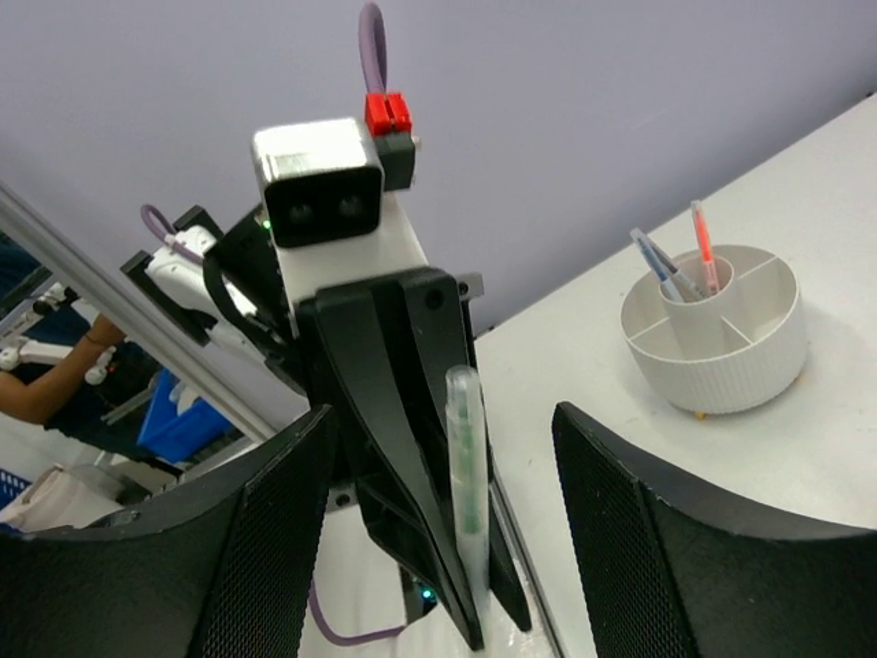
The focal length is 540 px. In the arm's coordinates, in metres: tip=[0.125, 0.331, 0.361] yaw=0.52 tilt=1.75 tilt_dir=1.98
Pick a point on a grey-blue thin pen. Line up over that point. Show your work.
Grey-blue thin pen: at (655, 263)
Where the gripper would land: below the picture
Error right in the picture: about 0.090 m
Error up in the picture: about 0.308 m
Picture right, in the arm's axes = (cos(yaw), sin(yaw)) = (cos(0.52), sin(0.52)) = (0.868, 0.497)
Picture up, in the arm's axes = (-sin(yaw), cos(yaw)) = (-0.497, 0.868)
Move = error right * picture right + error up * picture up = 0.090 * (0.868, 0.497) + 0.308 * (-0.497, 0.868) = (-0.075, 0.312) m
Target = tip + move = (0.125, 0.331) + (-0.075, 0.312) = (0.050, 0.643) m
Distance to move = sqrt((-0.075)^2 + 0.312^2) = 0.321 m
Lined up before the move (within 0.02 m)? 0.321 >= 0.02, so no
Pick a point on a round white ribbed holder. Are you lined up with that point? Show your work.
Round white ribbed holder: at (713, 363)
Where the gripper would land: below the picture
Error right in the picture: about 0.096 m
Error up in the picture: about 0.219 m
Picture right, in the arm's axes = (cos(yaw), sin(yaw)) = (cos(0.52), sin(0.52)) = (0.868, 0.497)
Picture up, in the arm's axes = (-sin(yaw), cos(yaw)) = (-0.497, 0.868)
Move = error right * picture right + error up * picture up = 0.096 * (0.868, 0.497) + 0.219 * (-0.497, 0.868) = (-0.026, 0.238) m
Target = tip + move = (0.125, 0.331) + (-0.026, 0.238) = (0.099, 0.569) m
Distance to move = sqrt((-0.026)^2 + 0.238^2) = 0.239 m
Lined up (within 0.02 m)? 0.239 >= 0.02, so no
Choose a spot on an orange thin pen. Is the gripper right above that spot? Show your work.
Orange thin pen: at (705, 240)
Where the gripper would land: below the picture
Error right in the picture: about 0.135 m
Error up in the picture: about 0.312 m
Picture right, in the arm's axes = (cos(yaw), sin(yaw)) = (cos(0.52), sin(0.52)) = (0.868, 0.497)
Picture up, in the arm's axes = (-sin(yaw), cos(yaw)) = (-0.497, 0.868)
Move = error right * picture right + error up * picture up = 0.135 * (0.868, 0.497) + 0.312 * (-0.497, 0.868) = (-0.038, 0.338) m
Target = tip + move = (0.125, 0.331) + (-0.038, 0.338) = (0.087, 0.669) m
Distance to move = sqrt((-0.038)^2 + 0.338^2) = 0.340 m
Lined up (within 0.02 m)? 0.340 >= 0.02, so no
